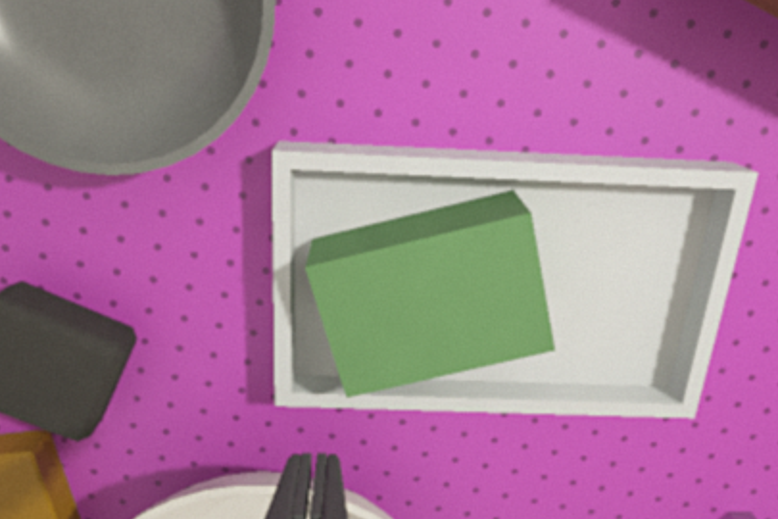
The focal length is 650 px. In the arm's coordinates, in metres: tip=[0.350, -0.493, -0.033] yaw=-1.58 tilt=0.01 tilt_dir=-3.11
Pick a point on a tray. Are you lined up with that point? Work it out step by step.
Tray: pixel (596, 260)
Going straight down, the gripper lands at: (332, 312)
Gap right in the image ≈ 0.084 m
Gap up in the image ≈ 0.007 m
Image right, in the arm's axes = (cos(yaw), sin(yaw)) = (cos(-1.58), sin(-1.58)) = (-0.009, -1.000)
Image up, in the arm's axes = (-sin(yaw), cos(yaw)) = (1.000, -0.009)
Move = gap right · image right + gap up · image up = 0.084 · (-0.009, -1.000) + 0.007 · (1.000, -0.009) = (0.006, -0.084) m
Target = tip + move = (0.350, -0.493) + (0.006, -0.084) = (0.356, -0.577) m
Distance to move = √(0.006² + (-0.084)²) = 0.084 m
Lined up (within 0.02 m)? 0.084 ≥ 0.02, so no
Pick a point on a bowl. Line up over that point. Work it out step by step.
Bowl: pixel (91, 24)
Going straight down, the gripper lands at: (332, 312)
Gap right in the image ≈ -0.067 m
Gap up in the image ≈ 0.077 m
Image right, in the arm's axes = (cos(yaw), sin(yaw)) = (cos(-1.58), sin(-1.58)) = (-0.009, -1.000)
Image up, in the arm's axes = (-sin(yaw), cos(yaw)) = (1.000, -0.009)
Move = gap right · image right + gap up · image up = -0.067 · (-0.009, -1.000) + 0.077 · (1.000, -0.009) = (0.078, 0.066) m
Target = tip + move = (0.350, -0.493) + (0.078, 0.066) = (0.428, -0.427) m
Distance to move = √(0.078² + 0.066²) = 0.102 m
Already lined up (within 0.02 m)? 0.102 ≥ 0.02, so no
